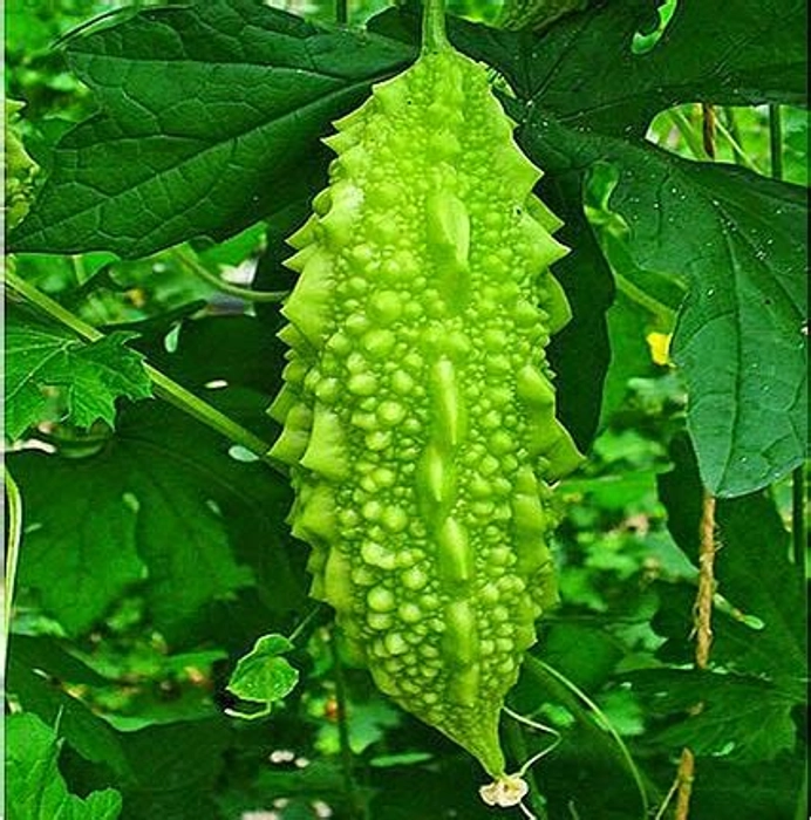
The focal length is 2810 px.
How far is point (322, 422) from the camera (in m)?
0.68
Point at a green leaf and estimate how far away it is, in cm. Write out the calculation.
Pixel: (162, 504)
Opposite edges: (56, 616), (272, 340)
Size in pixels = sqrt((272 - 56)**2 + (616 - 340)**2) = 350 px
Actual size ~ 11.1 cm
Distance from the camera = focal length * actual size / size in pixels = 2810 * 11.1 / 350 = 89.1 cm
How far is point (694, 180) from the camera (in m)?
0.73
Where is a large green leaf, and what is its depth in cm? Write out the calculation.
Pixel: (720, 298)
Opposite edges: (646, 143), (794, 466)
Size in pixels = sqrt((794 - 646)**2 + (466 - 143)**2) = 355 px
Actual size ~ 8.8 cm
Distance from the camera = focal length * actual size / size in pixels = 2810 * 8.8 / 355 = 69.7 cm
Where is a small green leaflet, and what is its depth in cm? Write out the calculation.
Pixel: (66, 374)
Opposite edges: (6, 367), (149, 382)
Size in pixels = sqrt((149 - 6)**2 + (382 - 367)**2) = 144 px
Actual size ~ 3.6 cm
Distance from the camera = focal length * actual size / size in pixels = 2810 * 3.6 / 144 = 70.2 cm
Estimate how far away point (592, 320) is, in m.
0.79
